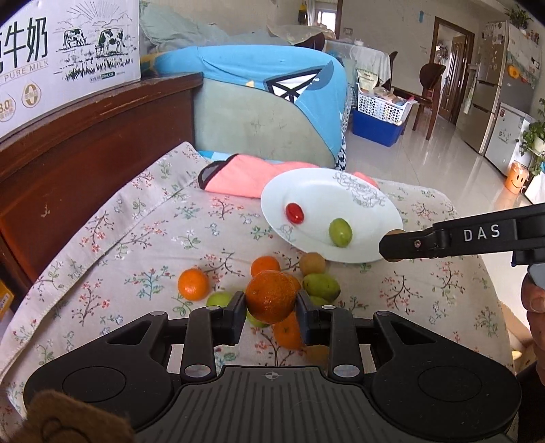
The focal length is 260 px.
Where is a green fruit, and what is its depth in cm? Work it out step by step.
Position in the image: (321, 286)
Endpoints: (303, 278), (340, 292)
Size in the image = √((340 - 303)² + (292 - 278)²) = 40 px
True size ≈ 3.8 cm
Depth = focal length × true size / size in the image = 260 × 3.8 / 40 = 24.7 cm
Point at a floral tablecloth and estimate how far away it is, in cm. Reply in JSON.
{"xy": [143, 238], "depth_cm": 29.6}
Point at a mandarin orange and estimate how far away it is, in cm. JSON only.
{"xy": [270, 295], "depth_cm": 13.3}
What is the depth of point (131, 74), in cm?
32.0
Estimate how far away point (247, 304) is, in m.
0.136
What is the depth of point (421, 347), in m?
0.065
